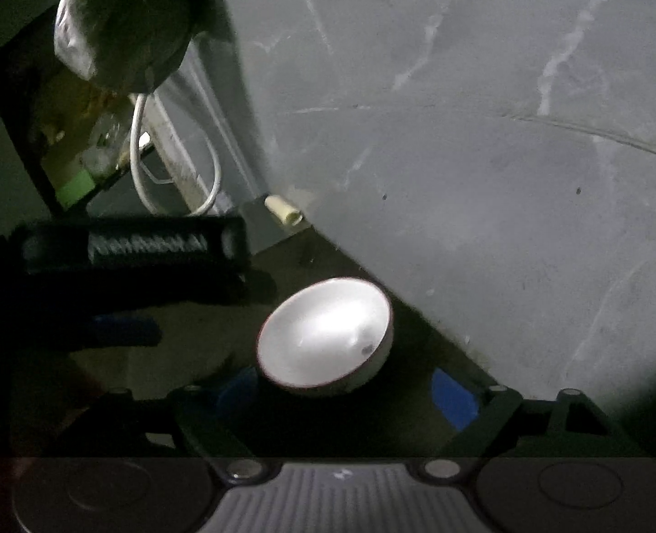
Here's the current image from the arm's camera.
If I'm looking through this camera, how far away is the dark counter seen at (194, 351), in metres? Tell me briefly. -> 0.290 m or so.
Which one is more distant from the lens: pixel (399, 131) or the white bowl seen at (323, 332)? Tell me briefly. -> Probably the white bowl seen at (323, 332).
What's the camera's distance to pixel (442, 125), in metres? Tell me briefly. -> 0.111 m.
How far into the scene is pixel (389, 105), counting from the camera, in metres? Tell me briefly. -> 0.132 m or so.
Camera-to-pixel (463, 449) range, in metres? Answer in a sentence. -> That's 0.059 m.
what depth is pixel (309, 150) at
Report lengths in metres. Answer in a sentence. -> It's about 0.258 m away.
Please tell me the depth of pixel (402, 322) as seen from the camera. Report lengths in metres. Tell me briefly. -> Somewhere near 0.230 m.
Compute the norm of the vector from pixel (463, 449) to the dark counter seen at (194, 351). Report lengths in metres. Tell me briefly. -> Best guess: 0.280 m.
